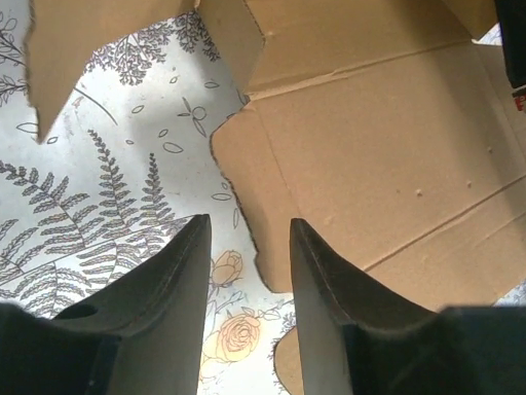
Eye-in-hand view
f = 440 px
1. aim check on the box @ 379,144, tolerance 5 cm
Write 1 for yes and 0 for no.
0
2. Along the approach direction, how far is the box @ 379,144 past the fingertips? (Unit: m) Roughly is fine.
Roughly 0.07 m
